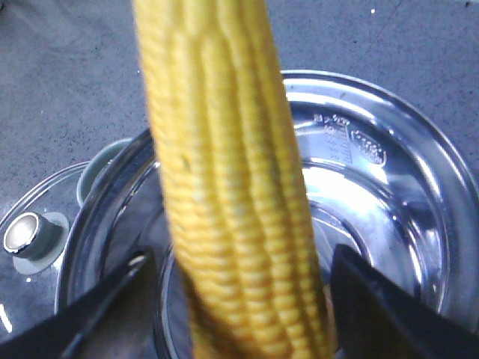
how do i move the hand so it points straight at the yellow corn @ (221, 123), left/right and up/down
6 mm left, 50 mm up.
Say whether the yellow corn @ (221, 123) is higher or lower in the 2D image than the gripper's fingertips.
Higher.
